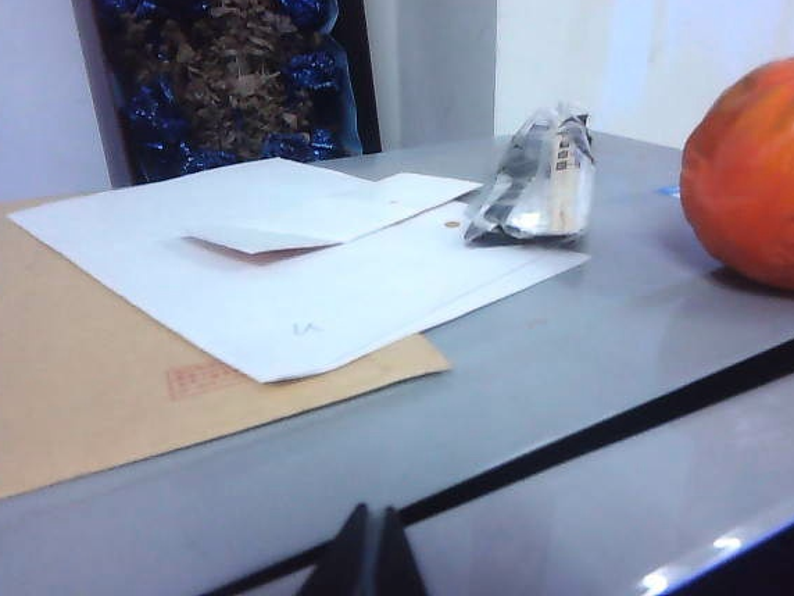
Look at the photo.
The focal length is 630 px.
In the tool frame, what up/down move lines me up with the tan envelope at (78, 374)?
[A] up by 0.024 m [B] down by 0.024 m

[B]

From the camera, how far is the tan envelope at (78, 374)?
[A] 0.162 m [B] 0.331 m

[A]

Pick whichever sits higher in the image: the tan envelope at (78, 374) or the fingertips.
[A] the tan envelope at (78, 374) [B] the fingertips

[A]

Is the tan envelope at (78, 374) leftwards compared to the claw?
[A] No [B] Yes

[B]

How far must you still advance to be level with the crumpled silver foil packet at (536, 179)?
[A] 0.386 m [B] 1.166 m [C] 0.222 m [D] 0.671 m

[C]

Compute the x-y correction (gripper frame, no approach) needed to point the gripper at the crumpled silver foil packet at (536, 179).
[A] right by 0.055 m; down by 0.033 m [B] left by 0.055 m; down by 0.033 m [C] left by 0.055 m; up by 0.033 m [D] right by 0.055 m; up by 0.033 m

[A]

